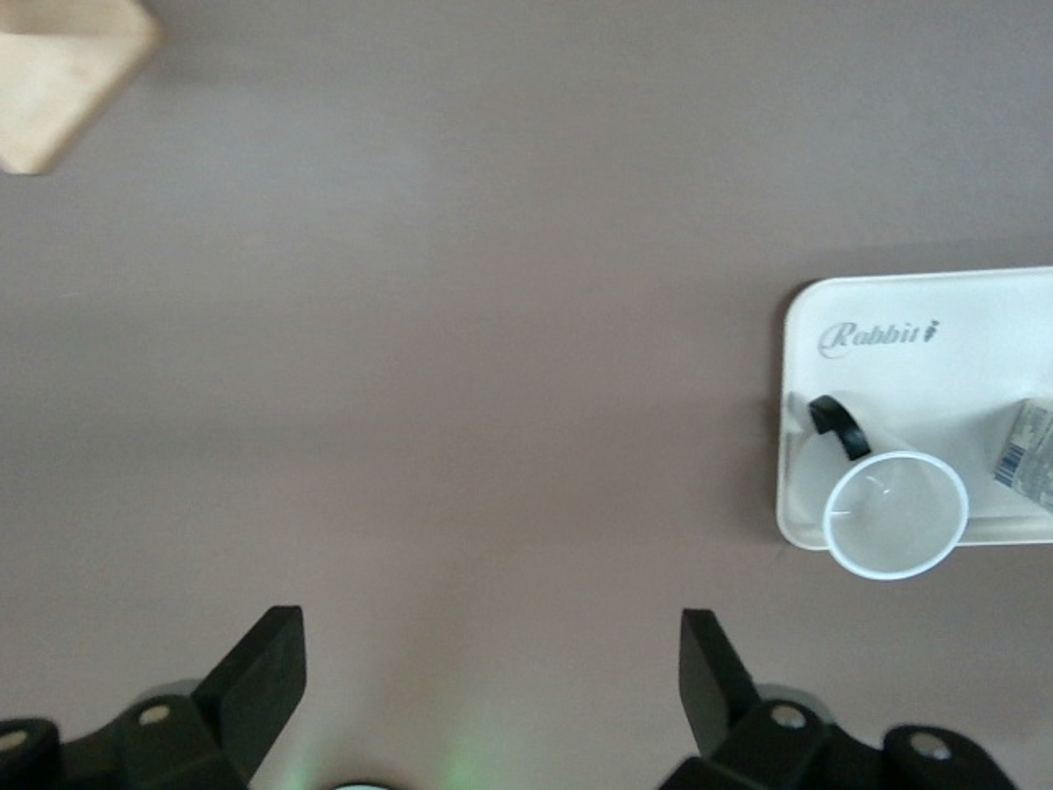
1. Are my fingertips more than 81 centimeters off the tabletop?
no
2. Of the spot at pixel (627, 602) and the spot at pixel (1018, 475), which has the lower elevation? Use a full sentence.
The one that's lower is the spot at pixel (627, 602).
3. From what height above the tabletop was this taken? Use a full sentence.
The lens's height over the tabletop is 49.5 centimeters.
